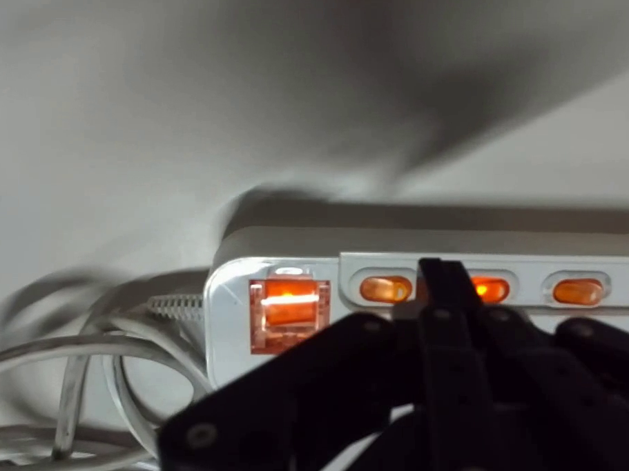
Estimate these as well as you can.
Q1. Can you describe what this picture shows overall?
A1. A white power strip with orange-red switches lies on a pale surface, with grey-white cables coiled at the left. A dark gripper reaches in from the bottom and covers part of the strip. Shadows fall across the surface behind it.

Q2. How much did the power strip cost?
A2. Can't tell from the photo.

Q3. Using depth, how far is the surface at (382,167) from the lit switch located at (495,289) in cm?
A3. 7.3

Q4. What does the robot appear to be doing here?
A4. Probably pressing a power strip switch.

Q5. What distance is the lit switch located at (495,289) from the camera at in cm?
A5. 21.2

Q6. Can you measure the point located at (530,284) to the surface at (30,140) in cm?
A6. 22.1

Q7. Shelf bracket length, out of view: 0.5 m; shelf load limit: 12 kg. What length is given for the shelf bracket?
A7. The shelf bracket's length is given as 0.5 m.

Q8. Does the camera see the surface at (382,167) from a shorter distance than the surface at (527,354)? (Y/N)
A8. N.

